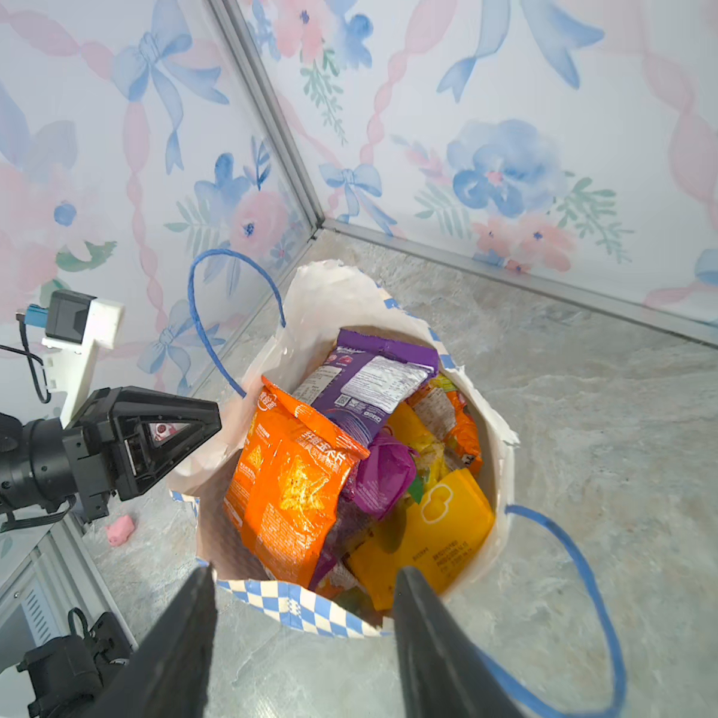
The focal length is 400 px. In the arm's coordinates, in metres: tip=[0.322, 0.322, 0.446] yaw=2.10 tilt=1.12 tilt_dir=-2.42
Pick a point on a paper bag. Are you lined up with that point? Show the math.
Paper bag: pixel (295, 606)
Where the gripper would land if lowered straight down: (449, 645)
Offset right in the image ≈ -0.079 m
Offset up in the image ≈ 0.017 m
Image right, in the arm's axes = (cos(yaw), sin(yaw)) = (cos(2.10), sin(2.10)) = (-0.505, 0.863)
Image up, in the arm's axes = (-sin(yaw), cos(yaw)) = (-0.863, -0.505)
Move = offset right · image right + offset up · image up = -0.079 · (-0.505, 0.863) + 0.017 · (-0.863, -0.505) = (0.025, -0.077) m
New position = tip + move = (0.322, 0.322) + (0.025, -0.077) = (0.347, 0.245) m
Distance to move = √(0.025² + (-0.077)²) = 0.081 m
Lined up (within 0.02 m)? 0.081 ≥ 0.02, so no
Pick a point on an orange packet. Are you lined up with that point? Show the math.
Orange packet: pixel (289, 497)
Where the gripper would land if lowered straight down: (449, 645)
Offset right in the image ≈ -0.083 m
Offset up in the image ≈ 0.086 m
Image right, in the arm's axes = (cos(yaw), sin(yaw)) = (cos(2.10), sin(2.10)) = (-0.505, 0.863)
Image up, in the arm's axes = (-sin(yaw), cos(yaw)) = (-0.863, -0.505)
Move = offset right · image right + offset up · image up = -0.083 · (-0.505, 0.863) + 0.086 · (-0.863, -0.505) = (-0.032, -0.115) m
New position = tip + move = (0.322, 0.322) + (-0.032, -0.115) = (0.290, 0.207) m
Distance to move = √((-0.032)² + (-0.115)²) = 0.119 m
Lined up (within 0.02 m)? 0.119 ≥ 0.02, so no
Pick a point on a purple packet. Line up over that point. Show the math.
Purple packet: pixel (373, 373)
Where the gripper would land if lowered straight down: (449, 645)
Offset right in the image ≈ -0.012 m
Offset up in the image ≈ 0.197 m
Image right, in the arm's axes = (cos(yaw), sin(yaw)) = (cos(2.10), sin(2.10)) = (-0.505, 0.863)
Image up, in the arm's axes = (-sin(yaw), cos(yaw)) = (-0.863, -0.505)
Move = offset right · image right + offset up · image up = -0.012 · (-0.505, 0.863) + 0.197 · (-0.863, -0.505) = (-0.164, -0.110) m
New position = tip + move = (0.322, 0.322) + (-0.164, -0.110) = (0.158, 0.212) m
Distance to move = √((-0.164)² + (-0.110)²) = 0.197 m
Already lined up (within 0.02 m)? 0.197 ≥ 0.02, so no
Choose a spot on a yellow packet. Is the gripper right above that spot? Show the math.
Yellow packet: pixel (432, 534)
Where the gripper would land if lowered straight down: (449, 645)
Offset right in the image ≈ 0.013 m, ignoring height (the point only appears left of the landing spot because of the viewpoint)
Offset up in the image ≈ 0.071 m
Image right, in the arm's axes = (cos(yaw), sin(yaw)) = (cos(2.10), sin(2.10)) = (-0.505, 0.863)
Image up, in the arm's axes = (-sin(yaw), cos(yaw)) = (-0.863, -0.505)
Move = offset right · image right + offset up · image up = 0.013 · (-0.505, 0.863) + 0.071 · (-0.863, -0.505) = (-0.068, -0.025) m
New position = tip + move = (0.322, 0.322) + (-0.068, -0.025) = (0.254, 0.297) m
Distance to move = √((-0.068)² + (-0.025)²) = 0.072 m
Lined up (within 0.02 m)? 0.072 ≥ 0.02, so no
